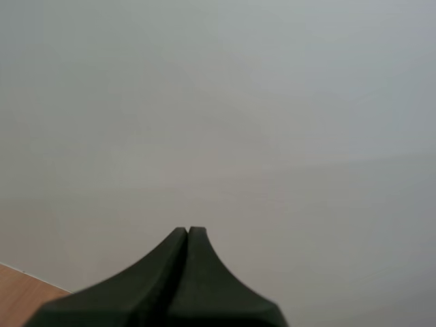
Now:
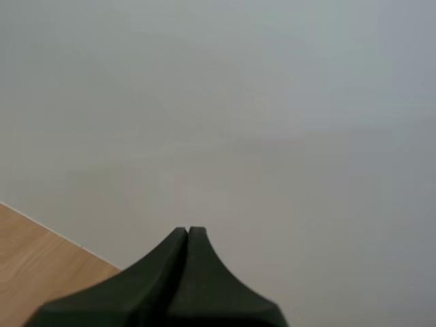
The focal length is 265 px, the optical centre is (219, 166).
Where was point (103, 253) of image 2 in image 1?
[48, 276]
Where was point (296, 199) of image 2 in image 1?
[217, 231]
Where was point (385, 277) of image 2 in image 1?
[298, 291]
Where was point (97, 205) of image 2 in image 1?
[35, 235]
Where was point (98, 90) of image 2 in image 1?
[19, 135]
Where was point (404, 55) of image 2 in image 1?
[290, 122]
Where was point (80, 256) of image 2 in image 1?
[22, 282]
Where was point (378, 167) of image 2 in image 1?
[281, 208]
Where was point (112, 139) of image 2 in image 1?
[40, 179]
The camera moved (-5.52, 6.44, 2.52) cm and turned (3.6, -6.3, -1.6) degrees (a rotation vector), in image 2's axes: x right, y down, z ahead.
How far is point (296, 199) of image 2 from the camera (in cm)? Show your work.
Same point in image 1: (217, 231)
Lens distortion: small
Corrected for the turn = (217, 231) rotated by (-3.6, 6.3, 1.6) degrees = (244, 250)
Disparity in x = 244 - 296 = -52 px
Pixels from centre = 244 - 219 = 25 px
Depth = (focal length · move right - pixels from centre · move ahead) / disparity = (265 · (-5.52) - 25 · 2.52) / (-52) = (-1462.8 - 63) / (-52) = -1525.8 / (-52) = 29.3 cm
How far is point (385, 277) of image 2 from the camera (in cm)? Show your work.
Same point in image 1: (298, 291)
Lens distortion: small
Corrected for the turn = (298, 291) rotated by (-3.6, 6.3, 1.6) degrees = (330, 320)
Disparity in x = 330 - 385 = -55 px
Pixels from centre = 330 - 219 = 111 px
Depth = (focal length · move right - pixels from centre · move ahead) / disparity = (265 · (-5.52) - 111 · 2.52) / (-55) = (-1462.8 - 279.72) / (-55) = -1742.52 / (-55) = 31.7 cm
